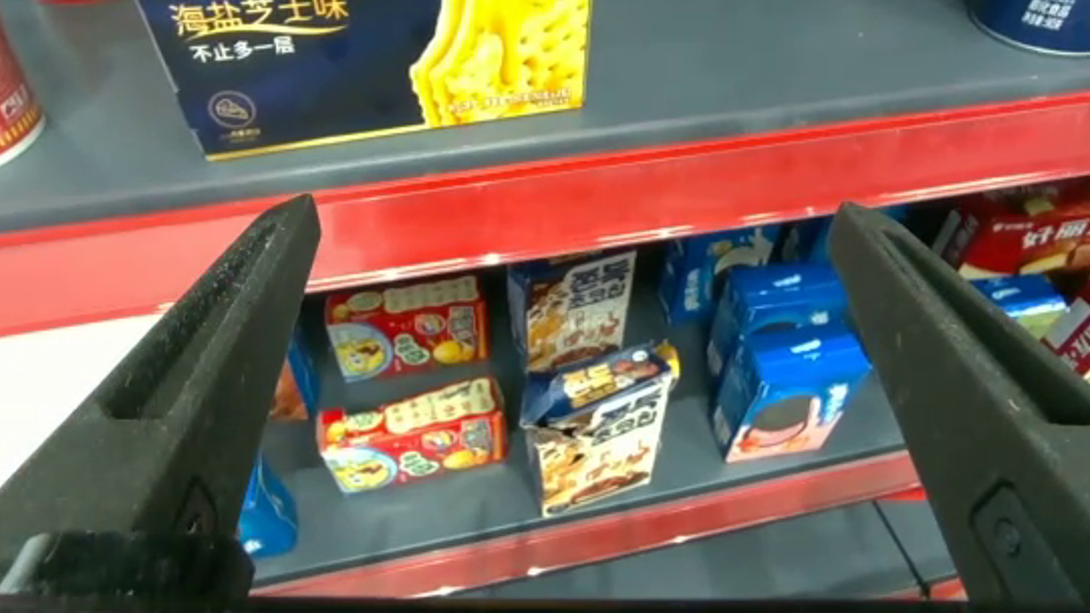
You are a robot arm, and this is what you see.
> Can you estimate how long the orange box seen at (x=430, y=434) is? A rough figure will do.
About 15 cm
> Which has the larger distance to the camera, the dark blue cracker box seen at (x=345, y=25) or the orange box seen at (x=430, y=434)?
The orange box
> How far is it from the orange box seen at (x=430, y=434) over to the dark blue cracker box seen at (x=345, y=25)? A rough figure will do.
About 39 cm
